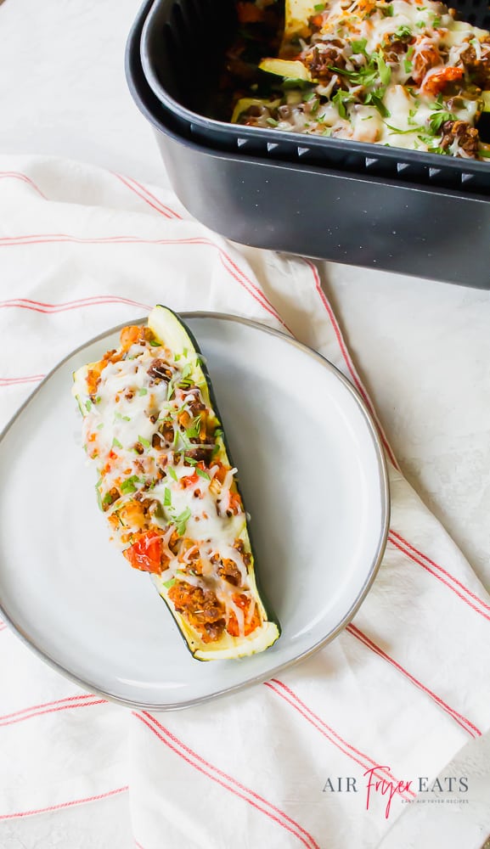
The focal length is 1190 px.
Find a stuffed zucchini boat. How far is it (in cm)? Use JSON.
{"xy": [174, 486], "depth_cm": 56.9}
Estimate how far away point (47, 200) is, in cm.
67.6
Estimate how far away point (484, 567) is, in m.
0.586
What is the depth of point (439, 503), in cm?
59.7
